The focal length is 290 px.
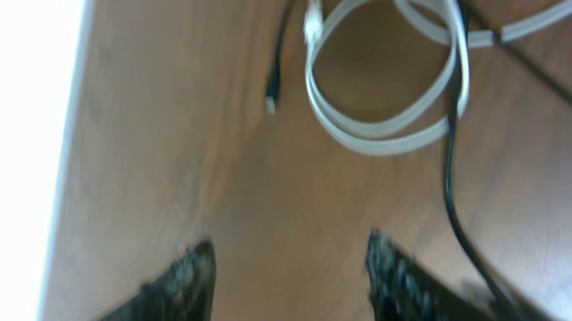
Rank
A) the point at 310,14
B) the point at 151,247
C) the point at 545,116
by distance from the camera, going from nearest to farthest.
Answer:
the point at 545,116 < the point at 310,14 < the point at 151,247

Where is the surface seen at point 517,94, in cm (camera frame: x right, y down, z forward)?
(12.2, -3.4, 14.9)

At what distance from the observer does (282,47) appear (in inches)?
8.97

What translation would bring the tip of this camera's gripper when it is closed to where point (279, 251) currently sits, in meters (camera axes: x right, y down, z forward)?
(-0.003, 0.047, 0.160)

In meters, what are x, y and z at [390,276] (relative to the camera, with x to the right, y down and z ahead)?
(0.028, 0.031, 0.076)

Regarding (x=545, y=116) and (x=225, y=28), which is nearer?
(x=545, y=116)

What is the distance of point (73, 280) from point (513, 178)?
720mm

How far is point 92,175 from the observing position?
18.01 inches

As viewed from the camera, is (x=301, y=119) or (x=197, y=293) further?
(x=301, y=119)

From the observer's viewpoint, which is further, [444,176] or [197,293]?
[444,176]

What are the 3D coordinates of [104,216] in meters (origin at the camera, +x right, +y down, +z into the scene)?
(-0.282, 0.090, 0.452)

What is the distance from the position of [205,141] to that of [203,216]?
0.267 ft

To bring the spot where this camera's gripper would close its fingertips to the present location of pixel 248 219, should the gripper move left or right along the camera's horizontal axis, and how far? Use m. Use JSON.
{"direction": "left", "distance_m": 0.033}

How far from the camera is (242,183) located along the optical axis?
0.27 meters

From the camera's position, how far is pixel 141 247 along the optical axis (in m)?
0.40

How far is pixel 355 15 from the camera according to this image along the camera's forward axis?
0.631 ft

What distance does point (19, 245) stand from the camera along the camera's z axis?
578 mm

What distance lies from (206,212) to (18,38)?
1.138 ft

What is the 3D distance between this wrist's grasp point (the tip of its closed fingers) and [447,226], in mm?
129

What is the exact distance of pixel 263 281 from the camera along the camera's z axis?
0.27 metres

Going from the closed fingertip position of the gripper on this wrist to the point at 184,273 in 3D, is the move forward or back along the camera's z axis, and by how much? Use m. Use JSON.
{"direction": "back", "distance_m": 0.023}

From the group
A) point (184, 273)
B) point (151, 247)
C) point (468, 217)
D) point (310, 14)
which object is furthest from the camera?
point (151, 247)

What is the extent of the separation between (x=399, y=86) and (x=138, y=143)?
31.6cm

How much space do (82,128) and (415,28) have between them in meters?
0.49

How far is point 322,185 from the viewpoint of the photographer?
0.22m

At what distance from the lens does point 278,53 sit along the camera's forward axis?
0.756 feet

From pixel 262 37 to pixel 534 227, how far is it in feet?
0.72
